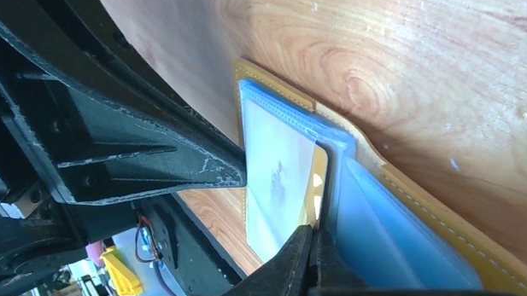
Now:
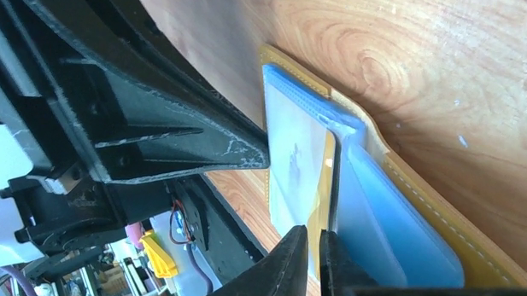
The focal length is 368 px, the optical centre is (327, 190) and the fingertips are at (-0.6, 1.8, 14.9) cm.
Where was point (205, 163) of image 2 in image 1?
[179, 182]
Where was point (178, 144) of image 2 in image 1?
[150, 163]
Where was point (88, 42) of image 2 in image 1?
[49, 56]
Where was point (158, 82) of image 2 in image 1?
[127, 98]
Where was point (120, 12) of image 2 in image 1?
[84, 24]
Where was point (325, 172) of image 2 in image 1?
[312, 189]
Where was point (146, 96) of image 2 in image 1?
[114, 113]
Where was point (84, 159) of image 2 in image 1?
[45, 180]
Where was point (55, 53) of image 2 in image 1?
[10, 68]
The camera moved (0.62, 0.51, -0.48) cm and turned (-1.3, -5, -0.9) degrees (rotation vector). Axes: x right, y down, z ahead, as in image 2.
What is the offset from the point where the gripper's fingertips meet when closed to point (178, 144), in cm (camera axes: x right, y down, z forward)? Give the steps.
In image 1: (150, 163)
Lens distortion: small, but the point shifts too little to triangulate reliably
Depth by eye ≈ 18.1 cm
Right of the camera = (x - centre x) * depth / focal length = (178 - 327) * 18.1 / 368 = -7.3 cm
Down from the camera = (y - centre y) * depth / focal length = (144 - 190) * 18.1 / 368 = -2.3 cm
From the fingertips = (right, down, depth) - fingertips = (-7.3, -2.3, 18.1) - (-0.6, 1.8, 14.9) = (-6.7, -4.1, 3.2) cm
Would closing now pinch that exact spot? no
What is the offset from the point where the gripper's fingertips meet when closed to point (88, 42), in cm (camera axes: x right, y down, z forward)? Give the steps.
In image 1: (49, 56)
Lens distortion: small
Without the rotation = (49, 56) rotated by (1.3, 5, 0.9) degrees = (96, 51)
Disparity in y = 51 - 42 = 9 px, too small to triangulate
Depth by eye ≈ 14.0 cm
Right of the camera = (x - centre x) * depth / focal length = (88 - 327) * 14.0 / 368 = -9.1 cm
Down from the camera = (y - centre y) * depth / focal length = (42 - 190) * 14.0 / 368 = -5.6 cm
From the fingertips = (right, down, depth) - fingertips = (-9.1, -5.6, 14.0) - (-0.6, 1.8, 14.9) = (-8.5, -7.4, -0.9) cm
Would closing now pinch that exact spot? no
